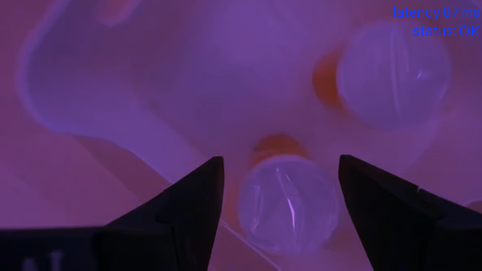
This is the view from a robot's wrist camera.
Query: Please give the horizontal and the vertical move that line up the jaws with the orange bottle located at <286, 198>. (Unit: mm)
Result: right: 1; down: 12
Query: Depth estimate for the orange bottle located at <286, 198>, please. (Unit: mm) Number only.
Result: 111
